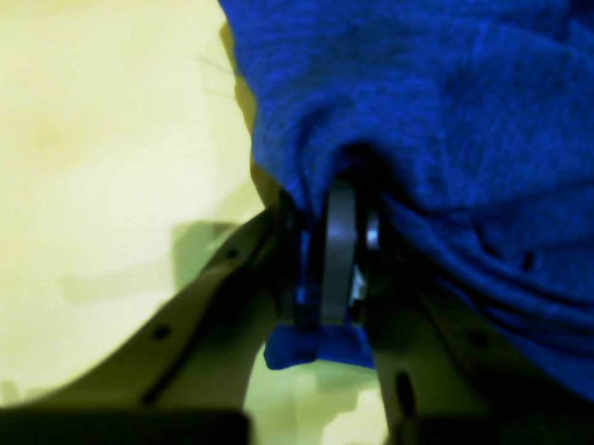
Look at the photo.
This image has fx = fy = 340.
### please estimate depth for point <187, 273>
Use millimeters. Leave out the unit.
145

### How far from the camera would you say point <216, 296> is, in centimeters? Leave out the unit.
7.2

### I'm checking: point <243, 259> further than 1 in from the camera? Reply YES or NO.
YES

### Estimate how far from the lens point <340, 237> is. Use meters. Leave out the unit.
0.091

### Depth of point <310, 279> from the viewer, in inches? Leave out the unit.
4.0

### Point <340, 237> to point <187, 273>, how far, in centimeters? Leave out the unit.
8.1

